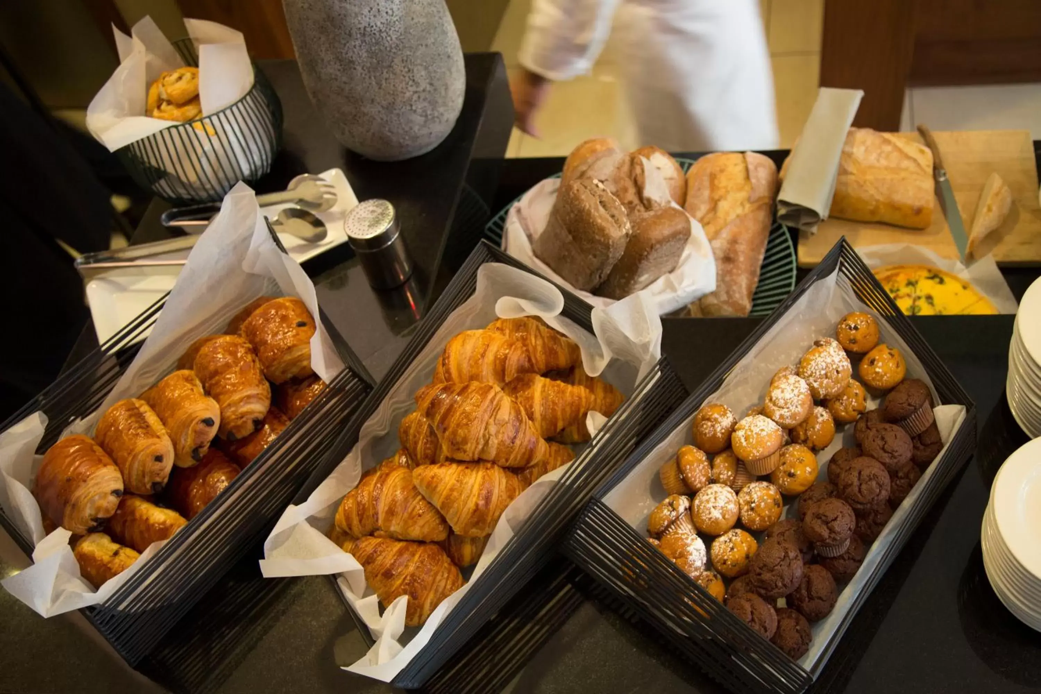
<question>the wire basket seen at (209,145) vs point (731,31), which is further away</question>
<answer>That's point (731,31).</answer>
<question>Say how far the bread loaf seen at (733,223) is from the round wire bowl seen at (768,270).</question>
<answer>They're about 0.07 metres apart.</answer>
<question>distance from camera to point (1027,192)?</question>
<answer>It's about 1.40 metres away.</answer>
